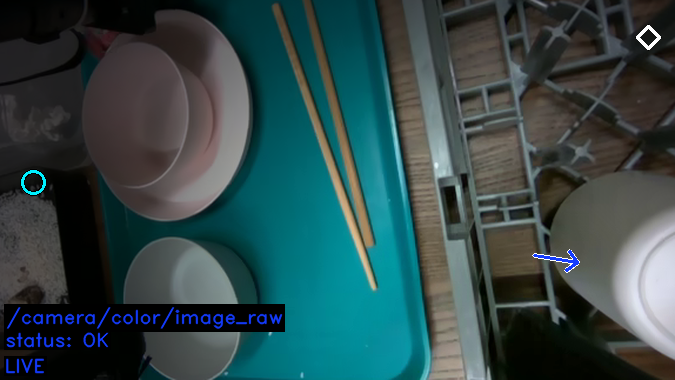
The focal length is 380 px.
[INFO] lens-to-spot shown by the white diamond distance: 7.6 inches
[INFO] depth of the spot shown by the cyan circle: 16.8 inches
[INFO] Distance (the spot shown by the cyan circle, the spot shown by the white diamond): 22.2 inches
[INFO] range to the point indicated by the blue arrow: 6.9 inches
